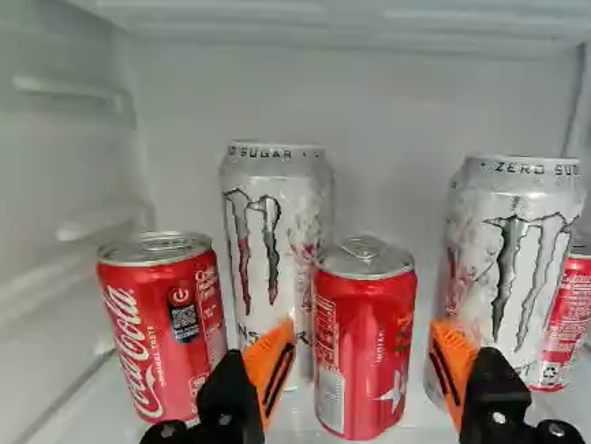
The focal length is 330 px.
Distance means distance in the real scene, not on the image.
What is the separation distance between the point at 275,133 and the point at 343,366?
0.670ft

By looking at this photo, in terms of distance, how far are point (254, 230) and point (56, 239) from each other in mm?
128

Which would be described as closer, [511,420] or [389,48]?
[511,420]

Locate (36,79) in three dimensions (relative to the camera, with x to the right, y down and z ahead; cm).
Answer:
(-14.0, -7.6, 22.2)

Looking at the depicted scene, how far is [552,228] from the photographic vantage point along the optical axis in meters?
0.131

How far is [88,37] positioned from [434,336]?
292 mm

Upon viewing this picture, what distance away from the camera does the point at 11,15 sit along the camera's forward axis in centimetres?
20.8

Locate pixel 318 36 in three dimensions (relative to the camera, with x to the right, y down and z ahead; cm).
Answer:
(1.8, -12.6, 25.0)

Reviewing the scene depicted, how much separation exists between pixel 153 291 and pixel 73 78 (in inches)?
6.31

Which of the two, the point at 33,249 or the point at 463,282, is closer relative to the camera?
the point at 463,282

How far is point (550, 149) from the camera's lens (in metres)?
0.262

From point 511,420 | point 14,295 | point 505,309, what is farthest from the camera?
point 14,295

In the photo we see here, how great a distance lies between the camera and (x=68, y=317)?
23.0cm

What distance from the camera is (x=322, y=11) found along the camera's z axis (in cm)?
20.8

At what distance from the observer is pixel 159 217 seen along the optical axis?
320 mm

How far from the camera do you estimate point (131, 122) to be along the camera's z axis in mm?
303

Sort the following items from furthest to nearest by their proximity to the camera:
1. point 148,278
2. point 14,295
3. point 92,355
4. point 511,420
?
point 92,355, point 14,295, point 148,278, point 511,420

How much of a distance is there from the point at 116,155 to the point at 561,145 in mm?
361

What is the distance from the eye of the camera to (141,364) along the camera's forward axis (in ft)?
0.580

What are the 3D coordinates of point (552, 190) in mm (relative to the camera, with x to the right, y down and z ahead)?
(113, -15, 130)

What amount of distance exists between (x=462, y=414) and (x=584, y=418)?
20.3cm

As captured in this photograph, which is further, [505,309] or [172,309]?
[172,309]

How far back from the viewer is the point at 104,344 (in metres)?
0.257
